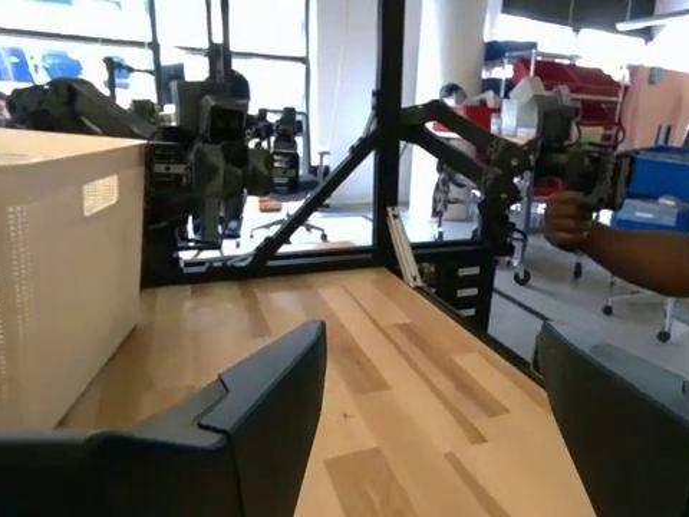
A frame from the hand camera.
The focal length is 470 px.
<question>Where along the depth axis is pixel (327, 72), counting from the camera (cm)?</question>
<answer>435.4cm</answer>
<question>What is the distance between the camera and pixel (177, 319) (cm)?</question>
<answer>60.2cm</answer>
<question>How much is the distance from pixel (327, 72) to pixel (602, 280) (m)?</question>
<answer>2.993m</answer>
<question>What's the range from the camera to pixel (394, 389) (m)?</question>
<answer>0.449m</answer>
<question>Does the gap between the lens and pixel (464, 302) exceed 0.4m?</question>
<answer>yes</answer>
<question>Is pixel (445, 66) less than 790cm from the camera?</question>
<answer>yes</answer>
